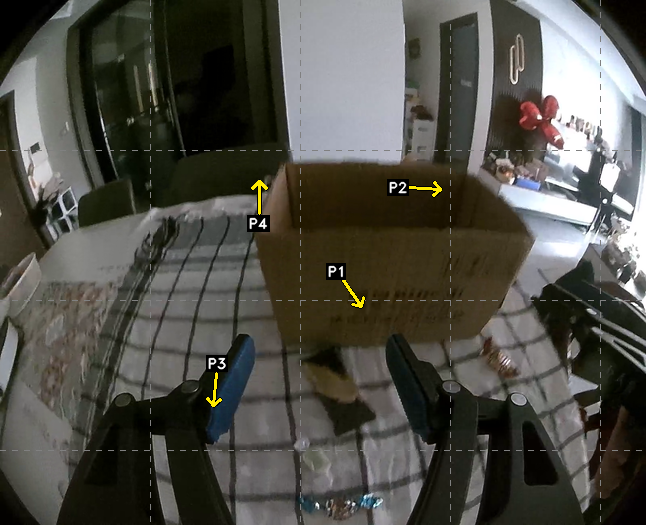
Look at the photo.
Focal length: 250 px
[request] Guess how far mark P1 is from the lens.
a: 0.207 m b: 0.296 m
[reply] a
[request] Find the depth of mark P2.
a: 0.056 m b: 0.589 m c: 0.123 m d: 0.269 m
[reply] d
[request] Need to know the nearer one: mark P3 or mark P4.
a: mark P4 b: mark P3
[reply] b
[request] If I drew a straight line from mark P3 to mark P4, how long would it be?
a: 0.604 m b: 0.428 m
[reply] a
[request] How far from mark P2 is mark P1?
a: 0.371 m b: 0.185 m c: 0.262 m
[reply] b
